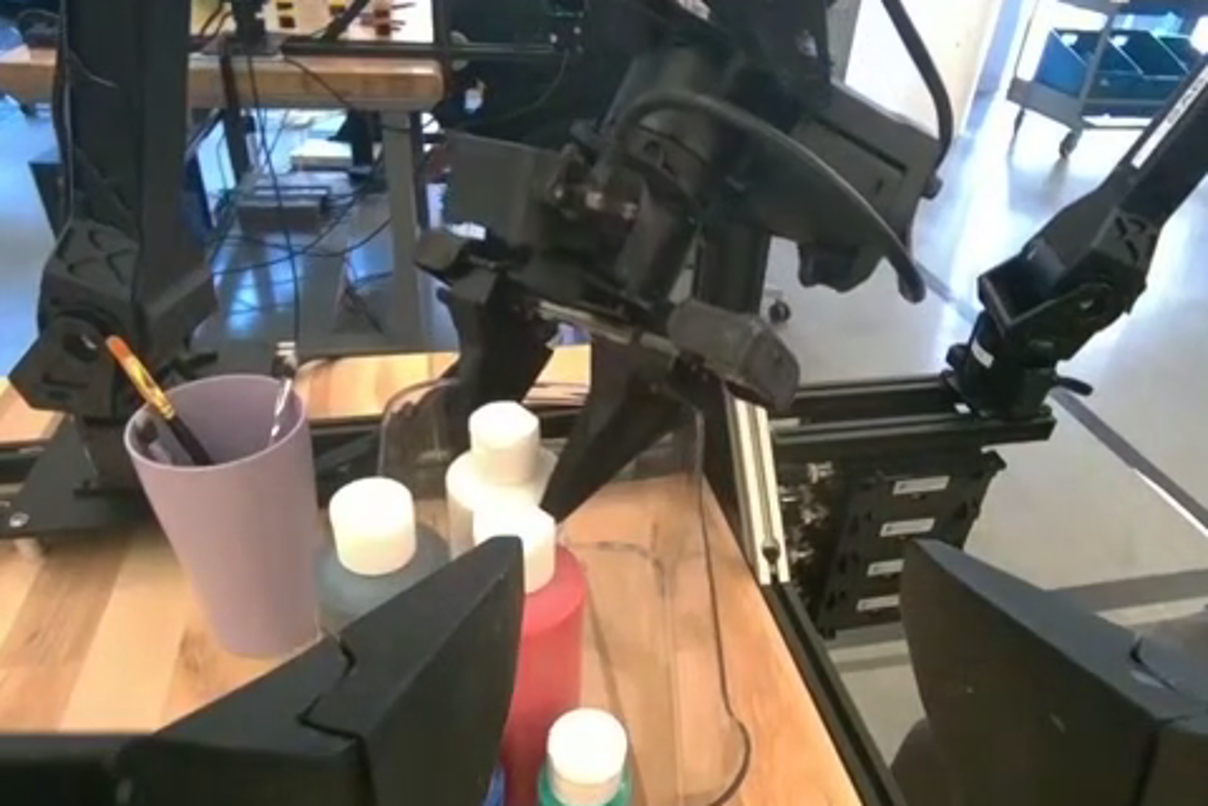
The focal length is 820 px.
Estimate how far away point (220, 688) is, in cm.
40.7
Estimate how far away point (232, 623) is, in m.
0.410
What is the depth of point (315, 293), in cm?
246.3
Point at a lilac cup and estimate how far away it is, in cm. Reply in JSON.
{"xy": [232, 512], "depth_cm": 36.5}
